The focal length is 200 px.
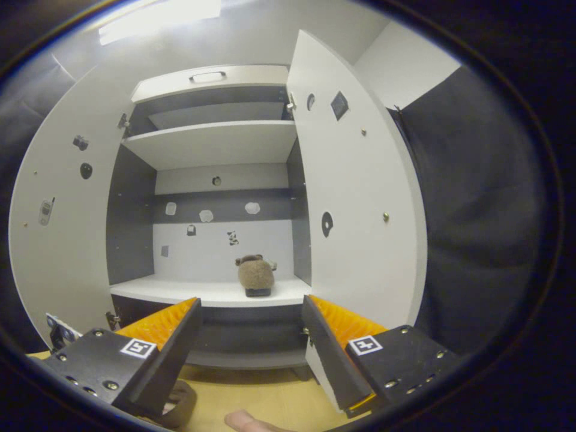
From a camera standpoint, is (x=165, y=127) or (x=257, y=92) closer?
(x=257, y=92)

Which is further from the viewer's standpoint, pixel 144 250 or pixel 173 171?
pixel 173 171

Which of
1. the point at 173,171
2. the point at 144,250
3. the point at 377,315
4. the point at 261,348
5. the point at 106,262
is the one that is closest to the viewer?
the point at 377,315

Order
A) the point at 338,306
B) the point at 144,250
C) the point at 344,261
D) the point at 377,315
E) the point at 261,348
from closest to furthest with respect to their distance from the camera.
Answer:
the point at 338,306 < the point at 377,315 < the point at 344,261 < the point at 261,348 < the point at 144,250

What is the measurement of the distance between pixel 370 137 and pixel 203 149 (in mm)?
508

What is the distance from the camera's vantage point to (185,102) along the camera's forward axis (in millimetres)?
445

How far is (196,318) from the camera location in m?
0.11

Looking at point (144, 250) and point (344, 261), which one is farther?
point (144, 250)

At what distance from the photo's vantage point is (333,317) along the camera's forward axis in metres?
0.11

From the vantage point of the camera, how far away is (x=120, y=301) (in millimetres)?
299

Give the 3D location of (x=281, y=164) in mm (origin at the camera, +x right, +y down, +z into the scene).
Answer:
(-20, -214, 687)

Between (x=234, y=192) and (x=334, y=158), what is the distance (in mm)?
469

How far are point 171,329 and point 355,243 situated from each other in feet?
0.65

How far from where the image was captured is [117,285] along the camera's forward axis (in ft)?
1.00

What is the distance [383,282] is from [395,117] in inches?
49.29

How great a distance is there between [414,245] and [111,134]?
605 millimetres

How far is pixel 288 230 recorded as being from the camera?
2.150 feet

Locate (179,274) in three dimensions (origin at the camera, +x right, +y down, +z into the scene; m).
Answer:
(-0.374, 0.236, 0.565)

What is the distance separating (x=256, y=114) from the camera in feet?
1.92

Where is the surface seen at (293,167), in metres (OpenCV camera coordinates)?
(0.021, -0.166, 0.568)

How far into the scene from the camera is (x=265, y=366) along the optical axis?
11.85 inches

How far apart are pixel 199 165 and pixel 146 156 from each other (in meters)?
0.20

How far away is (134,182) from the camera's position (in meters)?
0.44
